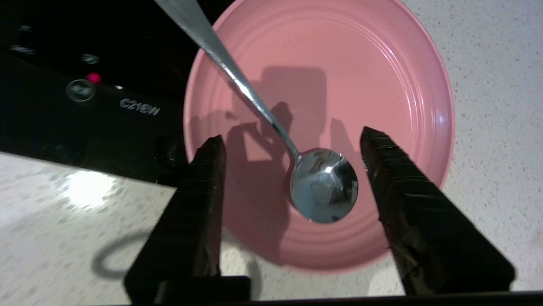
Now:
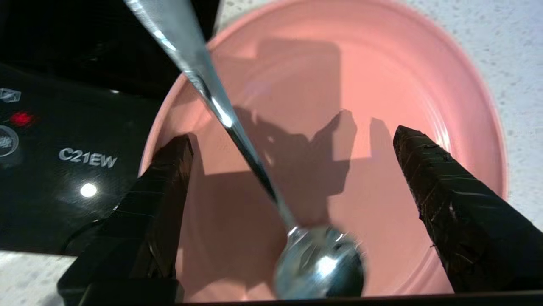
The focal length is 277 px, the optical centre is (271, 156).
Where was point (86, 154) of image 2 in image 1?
[139, 104]
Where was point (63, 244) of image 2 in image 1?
[119, 168]
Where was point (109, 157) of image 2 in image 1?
[155, 107]
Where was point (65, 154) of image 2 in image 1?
[124, 103]
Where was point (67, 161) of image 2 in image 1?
[125, 108]
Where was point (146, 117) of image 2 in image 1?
[181, 80]
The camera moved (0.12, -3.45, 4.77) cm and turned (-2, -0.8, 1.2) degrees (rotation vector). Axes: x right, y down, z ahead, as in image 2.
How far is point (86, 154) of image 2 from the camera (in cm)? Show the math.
Same point in image 1: (139, 104)
Lens distortion: small
With the camera's turn undone = (139, 104) rotated by (2, 0.8, -1.2) degrees = (142, 97)
Shift in y = 97 - 154 = -57 px
Pixels from centre = 97 - 156 = -59 px
Depth = (focal length * move down - pixels from centre * move ahead) / shift = (277 * (-3.45) - (-59) * 4.77) / (-57) = (-955.65 - (-281.43)) / (-57) = -674.22 / (-57) = 11.8 cm
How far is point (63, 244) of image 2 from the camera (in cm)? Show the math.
Same point in image 1: (119, 168)
Lens distortion: small
With the camera's turn undone = (119, 168) rotated by (2, 0.8, -1.2) degrees = (124, 161)
Shift in y = 161 - 244 = -83 px
Pixels from centre = 161 - 156 = 5 px
Depth = (focal length * move down - pixels from centre * move ahead) / shift = (277 * (-3.45) - 5 * 4.77) / (-83) = (-955.65 - 23.85) / (-83) = -979.5 / (-83) = 11.8 cm
